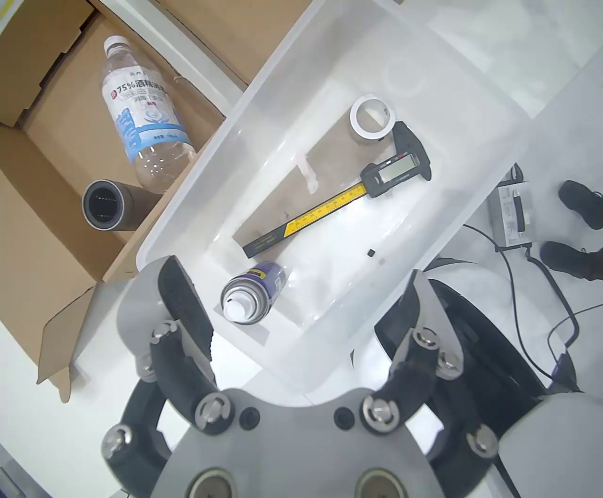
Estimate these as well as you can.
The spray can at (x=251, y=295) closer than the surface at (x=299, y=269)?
yes

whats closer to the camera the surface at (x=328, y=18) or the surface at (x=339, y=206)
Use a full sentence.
Of the surface at (x=339, y=206) and the surface at (x=328, y=18), the one nearer the lens is the surface at (x=328, y=18).

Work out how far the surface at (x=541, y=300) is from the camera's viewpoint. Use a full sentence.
The distance from the camera to the surface at (x=541, y=300) is 26.4cm.

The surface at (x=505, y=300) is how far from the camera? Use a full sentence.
Along the camera's viewing axis, the surface at (x=505, y=300) is 26.6cm out.

